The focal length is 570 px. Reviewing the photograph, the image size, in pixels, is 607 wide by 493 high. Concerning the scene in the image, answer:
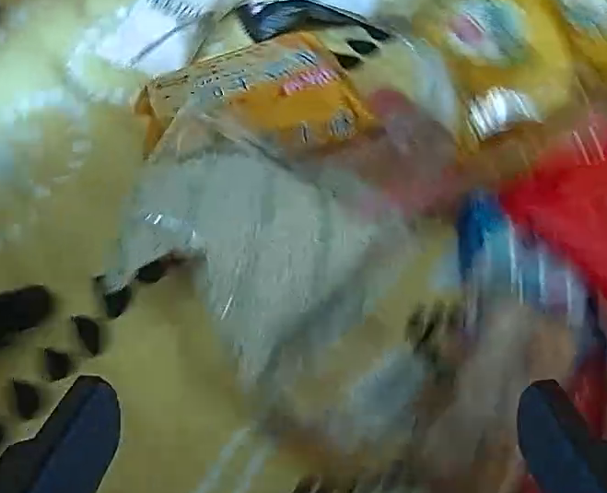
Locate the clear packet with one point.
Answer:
(269, 219)

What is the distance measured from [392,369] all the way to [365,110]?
0.099m

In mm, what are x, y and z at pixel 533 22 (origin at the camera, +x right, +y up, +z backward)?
(81, 79, -176)

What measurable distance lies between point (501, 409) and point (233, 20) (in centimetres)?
22.0

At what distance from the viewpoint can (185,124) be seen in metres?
0.206

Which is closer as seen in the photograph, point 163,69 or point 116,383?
point 116,383

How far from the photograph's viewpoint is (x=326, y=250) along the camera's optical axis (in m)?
0.180

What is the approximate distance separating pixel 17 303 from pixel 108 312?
0.032m

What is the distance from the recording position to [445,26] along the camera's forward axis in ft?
0.627

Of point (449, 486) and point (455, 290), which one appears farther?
point (455, 290)

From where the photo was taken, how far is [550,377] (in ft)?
0.489

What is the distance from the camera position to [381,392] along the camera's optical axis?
155mm

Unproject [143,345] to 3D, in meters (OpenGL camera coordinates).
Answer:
(-0.052, -0.032, -0.177)

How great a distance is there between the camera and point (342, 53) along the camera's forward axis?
25.8 centimetres

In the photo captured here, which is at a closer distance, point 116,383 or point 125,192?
point 116,383

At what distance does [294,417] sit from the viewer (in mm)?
152

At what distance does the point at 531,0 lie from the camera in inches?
7.08

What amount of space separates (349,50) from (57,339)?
18.4 centimetres
